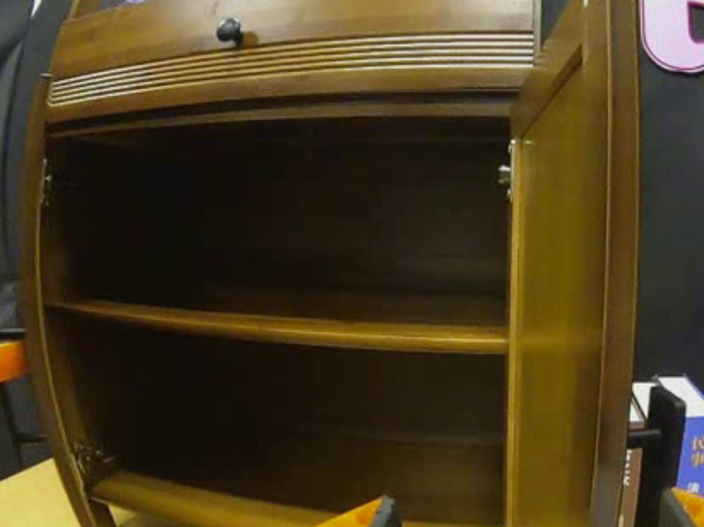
Q: What depth does the camera see the wooden shoe cabinet at <300, 21> at in inches? Tell me briefly. Answer none if you can't see it.
A: Depth: 18.7 inches.
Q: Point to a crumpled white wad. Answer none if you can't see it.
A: none
Q: For this image, determine the depth of the surface at <103, 426>. (in inches) Tell me briefly.
A: Looks like 26.3 inches.
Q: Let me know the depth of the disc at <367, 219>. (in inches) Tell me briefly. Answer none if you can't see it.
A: none
Q: How far back from the lens is the surface at <656, 112> in inches? Tell me briefly.
A: Close to 32.6 inches.
